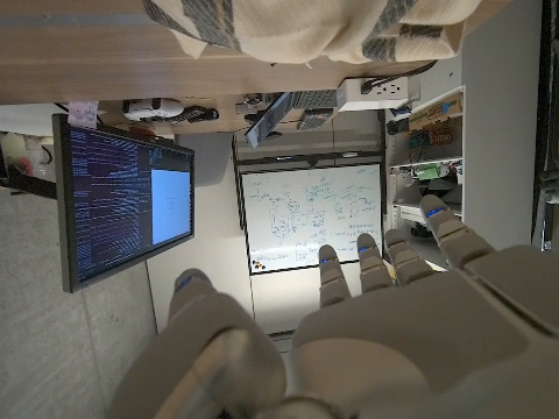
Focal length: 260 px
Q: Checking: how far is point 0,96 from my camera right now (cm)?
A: 53.6 cm
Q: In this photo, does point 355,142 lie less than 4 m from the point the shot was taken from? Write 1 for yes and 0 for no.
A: 1
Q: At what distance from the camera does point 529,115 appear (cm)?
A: 123.8 cm
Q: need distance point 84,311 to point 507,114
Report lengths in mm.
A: 2549 mm
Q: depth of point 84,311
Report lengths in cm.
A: 161.9 cm
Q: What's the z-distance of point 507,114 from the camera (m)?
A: 1.239 m
